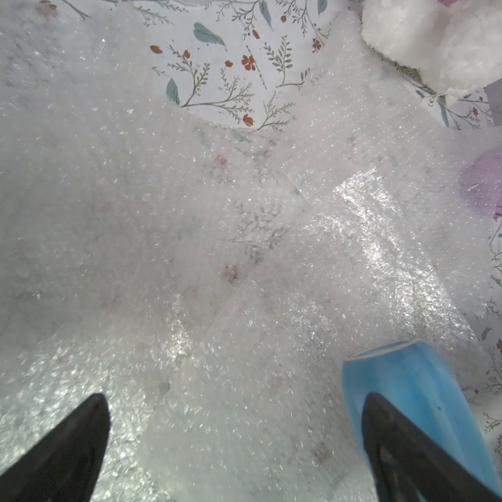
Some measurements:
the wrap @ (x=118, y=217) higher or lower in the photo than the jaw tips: Higher.
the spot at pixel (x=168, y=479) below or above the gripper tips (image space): Below.
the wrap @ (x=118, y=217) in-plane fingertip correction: Left: 0.087 metres, then up: 0.015 metres.
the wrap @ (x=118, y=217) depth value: 0.202 metres.
